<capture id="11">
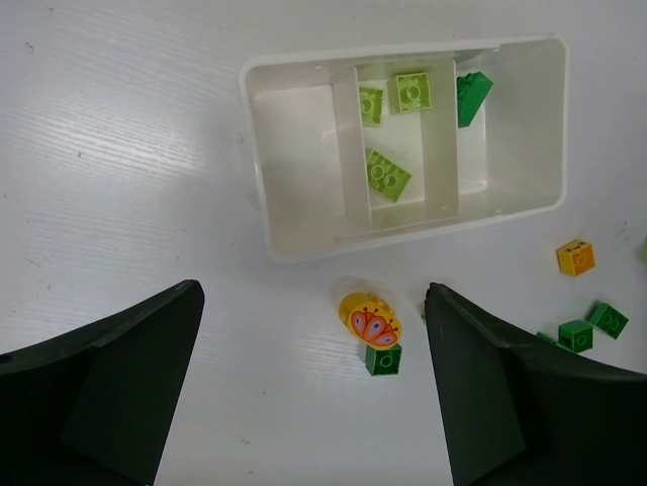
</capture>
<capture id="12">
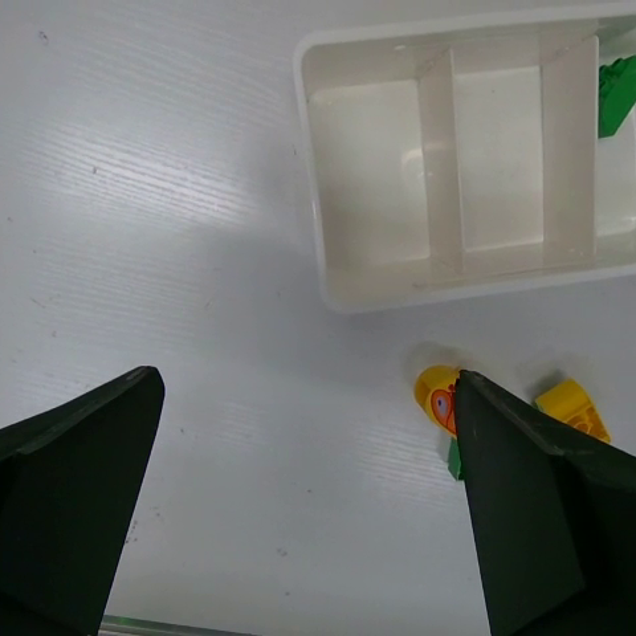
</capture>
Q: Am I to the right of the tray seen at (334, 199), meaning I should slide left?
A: no
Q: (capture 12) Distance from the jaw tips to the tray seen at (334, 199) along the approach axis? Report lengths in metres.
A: 0.212
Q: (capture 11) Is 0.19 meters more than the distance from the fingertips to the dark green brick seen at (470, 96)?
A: no
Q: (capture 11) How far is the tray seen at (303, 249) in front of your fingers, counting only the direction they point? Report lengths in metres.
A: 0.108
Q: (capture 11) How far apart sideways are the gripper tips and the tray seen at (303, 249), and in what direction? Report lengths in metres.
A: 0.010 to the left
